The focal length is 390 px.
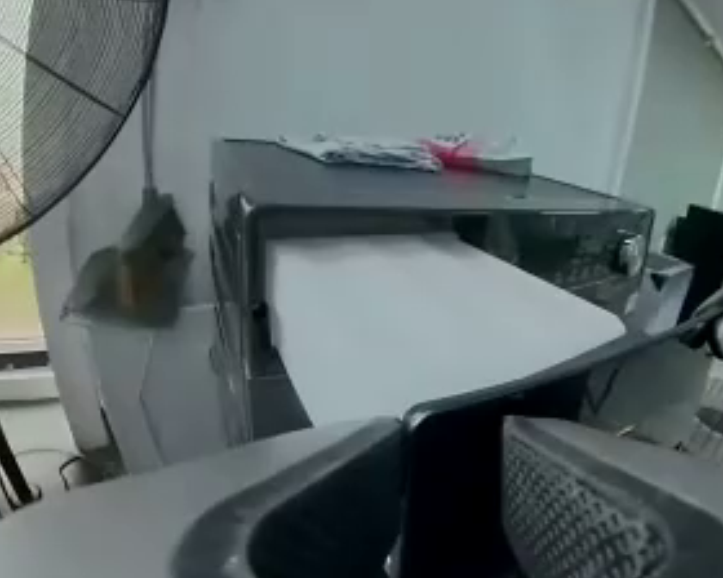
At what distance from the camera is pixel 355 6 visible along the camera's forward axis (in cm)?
88.0

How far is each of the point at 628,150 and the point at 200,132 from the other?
2085 mm

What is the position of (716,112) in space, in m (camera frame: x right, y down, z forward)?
(3.577, -1.734, 2.658)

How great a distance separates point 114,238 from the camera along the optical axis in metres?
0.838

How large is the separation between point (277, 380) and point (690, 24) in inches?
144.34

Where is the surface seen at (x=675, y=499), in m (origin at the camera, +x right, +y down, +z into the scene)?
(0.059, 0.045, 0.058)

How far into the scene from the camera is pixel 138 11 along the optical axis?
66.7 centimetres

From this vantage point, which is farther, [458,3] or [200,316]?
[458,3]

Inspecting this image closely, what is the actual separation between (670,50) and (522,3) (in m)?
1.823

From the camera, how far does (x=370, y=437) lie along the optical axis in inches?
4.29

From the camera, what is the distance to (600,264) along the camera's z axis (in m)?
0.449

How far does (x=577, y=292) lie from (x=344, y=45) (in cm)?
87.0

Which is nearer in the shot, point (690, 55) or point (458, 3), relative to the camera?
point (458, 3)

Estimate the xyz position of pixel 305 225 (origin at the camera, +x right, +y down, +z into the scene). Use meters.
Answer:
(-0.042, -0.047, 0.293)

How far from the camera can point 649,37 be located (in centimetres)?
149.4

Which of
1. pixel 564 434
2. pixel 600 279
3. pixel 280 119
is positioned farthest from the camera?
pixel 280 119

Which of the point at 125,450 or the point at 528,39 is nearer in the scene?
the point at 125,450

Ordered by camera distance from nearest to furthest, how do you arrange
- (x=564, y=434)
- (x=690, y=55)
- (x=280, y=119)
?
(x=564, y=434) → (x=280, y=119) → (x=690, y=55)

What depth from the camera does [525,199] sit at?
1.348 feet

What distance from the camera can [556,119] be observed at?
4.653ft

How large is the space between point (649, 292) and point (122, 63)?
202.6cm

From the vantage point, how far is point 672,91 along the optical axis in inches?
79.38

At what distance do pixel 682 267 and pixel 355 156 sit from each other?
73.00 inches
